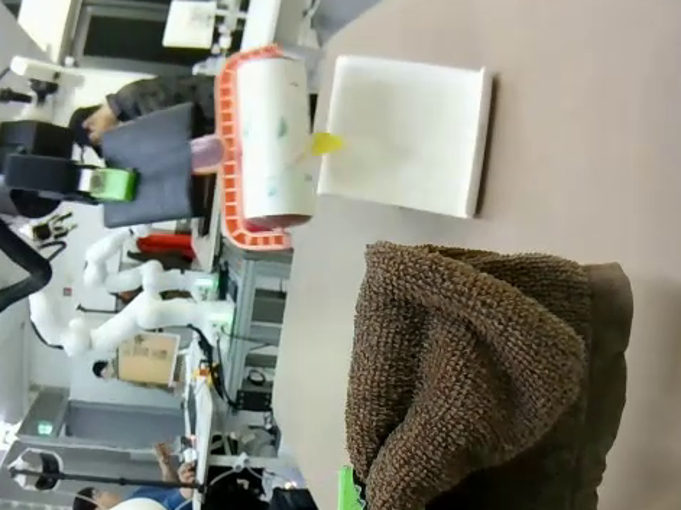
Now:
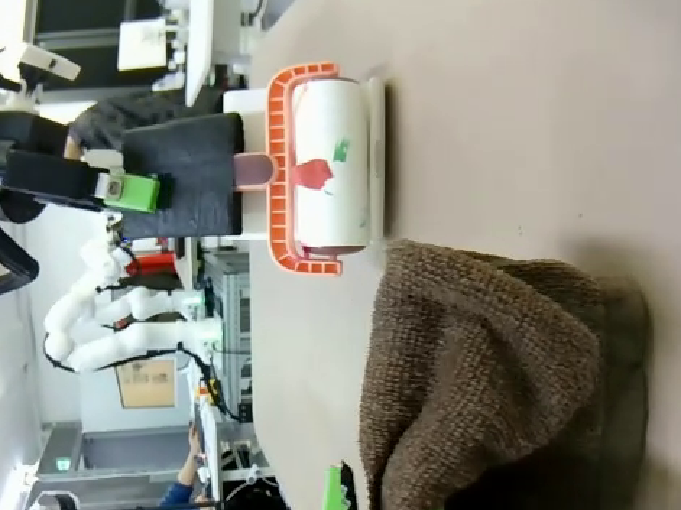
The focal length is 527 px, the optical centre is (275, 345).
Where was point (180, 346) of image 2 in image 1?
[190, 325]
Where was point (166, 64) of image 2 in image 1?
[211, 47]
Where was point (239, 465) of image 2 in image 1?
[227, 452]
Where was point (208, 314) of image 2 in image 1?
[221, 297]
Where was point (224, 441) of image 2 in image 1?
[216, 425]
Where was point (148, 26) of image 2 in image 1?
[198, 7]
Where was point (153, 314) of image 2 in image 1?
[163, 289]
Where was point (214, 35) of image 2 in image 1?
[278, 24]
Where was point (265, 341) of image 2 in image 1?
[302, 318]
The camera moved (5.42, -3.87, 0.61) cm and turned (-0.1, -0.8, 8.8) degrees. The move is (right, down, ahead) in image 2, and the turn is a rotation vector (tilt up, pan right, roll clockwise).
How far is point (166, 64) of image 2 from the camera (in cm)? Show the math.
In image 1: (211, 47)
Lens distortion: too large to triangulate
Depth by eye ≈ 412.2 cm
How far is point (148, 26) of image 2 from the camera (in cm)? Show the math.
In image 1: (198, 7)
Lens distortion: too large to triangulate
Depth by eye ≈ 397.1 cm
